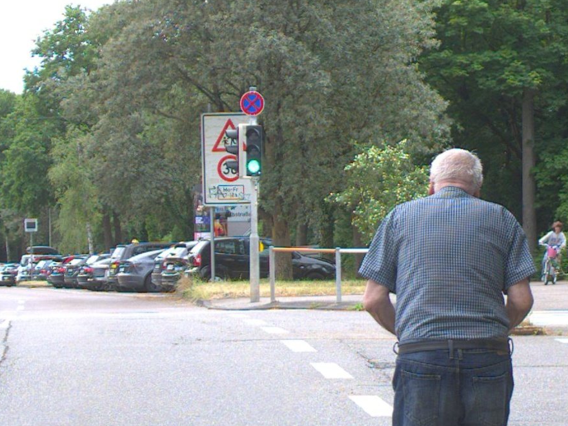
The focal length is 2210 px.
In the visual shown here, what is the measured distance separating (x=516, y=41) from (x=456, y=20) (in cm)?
466

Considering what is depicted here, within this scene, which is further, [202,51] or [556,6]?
[556,6]

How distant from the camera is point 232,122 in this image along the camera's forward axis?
48114 millimetres

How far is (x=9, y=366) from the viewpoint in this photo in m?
21.0

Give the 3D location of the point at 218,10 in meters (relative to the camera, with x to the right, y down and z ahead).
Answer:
(-1.38, -4.27, 46.94)

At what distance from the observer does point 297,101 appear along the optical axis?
4572 centimetres

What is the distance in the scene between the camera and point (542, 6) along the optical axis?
56.7 m

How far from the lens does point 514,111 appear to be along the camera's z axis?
62.4 meters

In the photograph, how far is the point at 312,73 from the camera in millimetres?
45230

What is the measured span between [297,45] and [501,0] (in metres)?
11.5

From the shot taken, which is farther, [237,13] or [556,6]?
[556,6]

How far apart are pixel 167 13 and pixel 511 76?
36.2ft

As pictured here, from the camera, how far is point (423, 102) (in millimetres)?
46459

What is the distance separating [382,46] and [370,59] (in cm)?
45

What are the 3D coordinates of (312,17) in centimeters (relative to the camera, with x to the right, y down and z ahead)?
(59, -400, 4570)

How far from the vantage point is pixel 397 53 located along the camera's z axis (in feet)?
153

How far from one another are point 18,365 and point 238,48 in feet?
85.3

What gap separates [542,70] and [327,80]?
11087mm

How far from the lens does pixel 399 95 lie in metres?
46.9

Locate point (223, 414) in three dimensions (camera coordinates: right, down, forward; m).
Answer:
(-0.45, 1.51, 16.62)
